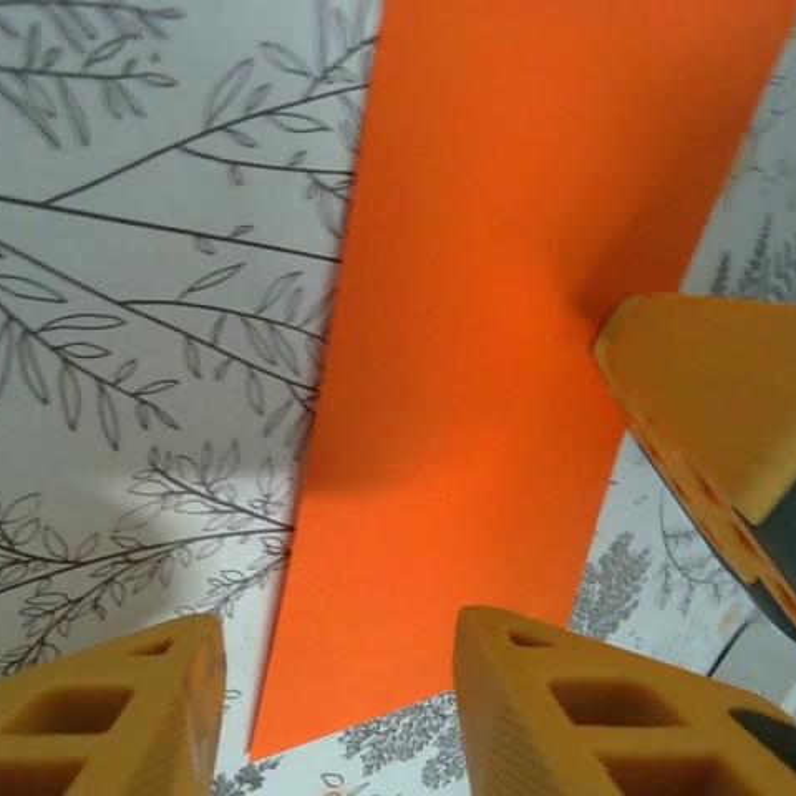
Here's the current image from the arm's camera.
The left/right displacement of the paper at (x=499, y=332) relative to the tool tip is 2.9 centimetres right.
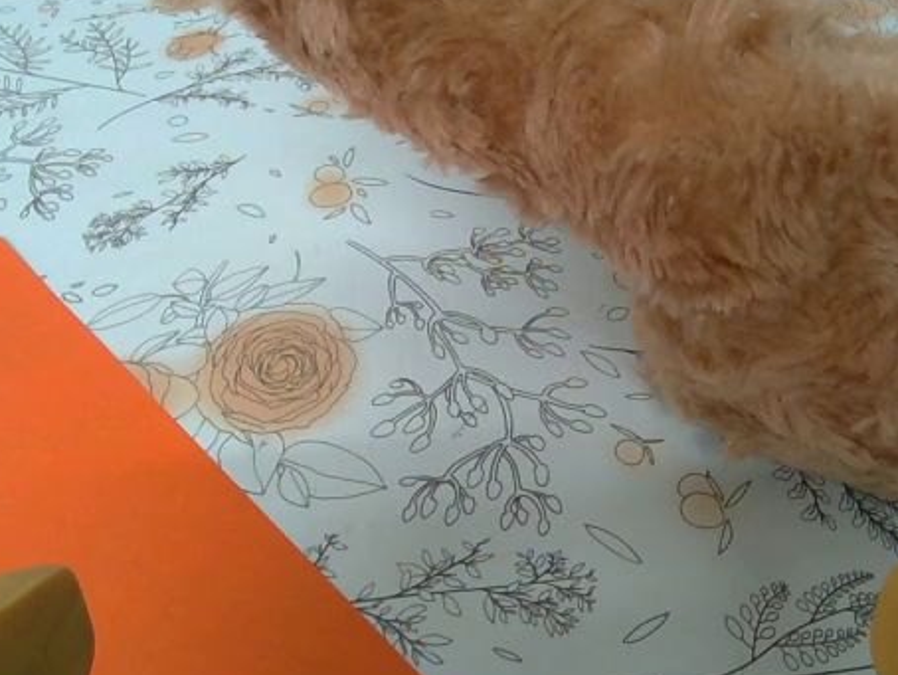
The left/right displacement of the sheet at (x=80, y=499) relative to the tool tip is 9.0 centimetres left.
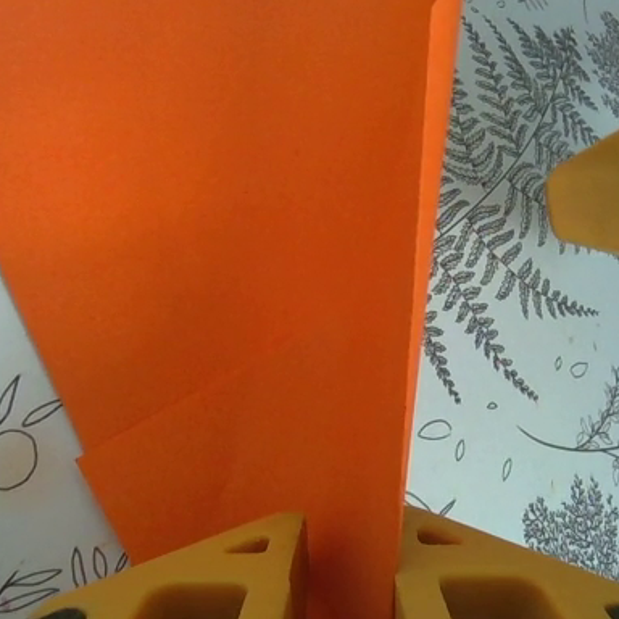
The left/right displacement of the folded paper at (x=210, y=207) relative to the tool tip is 2.4 centimetres left.
